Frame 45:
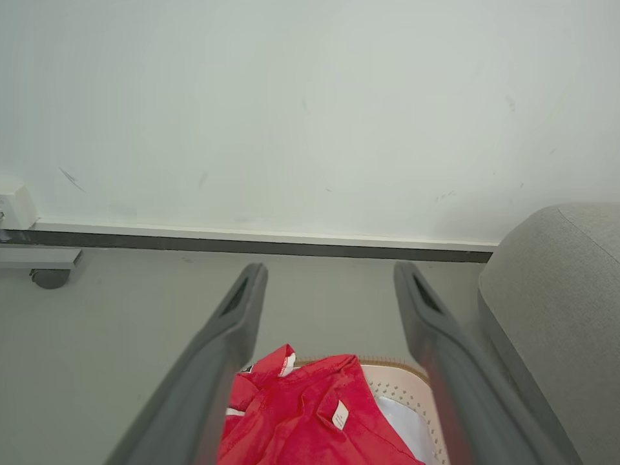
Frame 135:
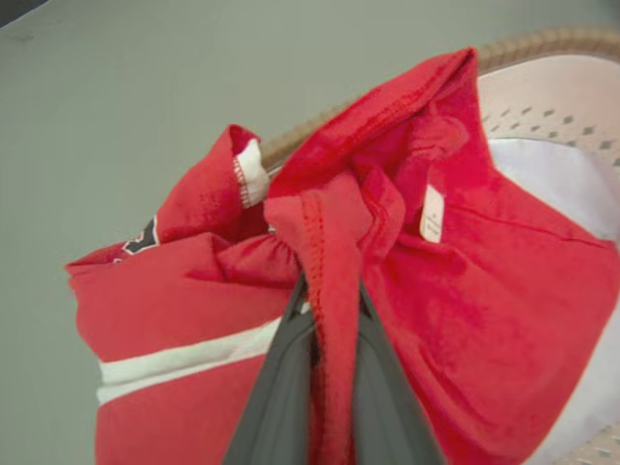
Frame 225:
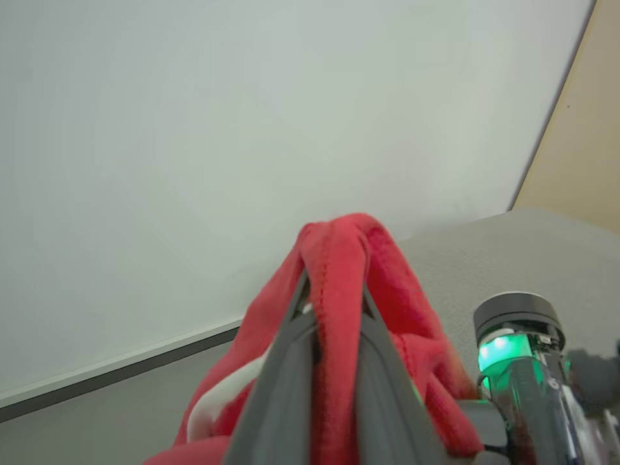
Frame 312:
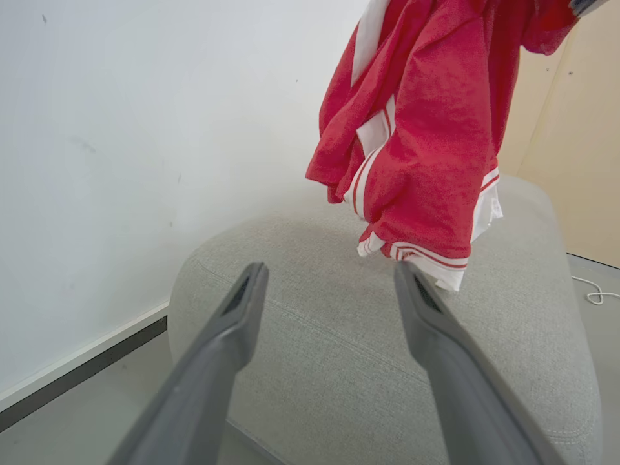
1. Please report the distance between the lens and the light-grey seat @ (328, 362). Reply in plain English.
It's 331 mm away.
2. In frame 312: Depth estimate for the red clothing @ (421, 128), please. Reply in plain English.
Maybe 270 mm.
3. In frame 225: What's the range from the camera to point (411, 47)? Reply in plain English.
Approximately 790 mm.
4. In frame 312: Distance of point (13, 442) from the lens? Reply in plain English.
Maybe 482 mm.
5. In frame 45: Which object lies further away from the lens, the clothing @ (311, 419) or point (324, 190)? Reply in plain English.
Point (324, 190) is further away.
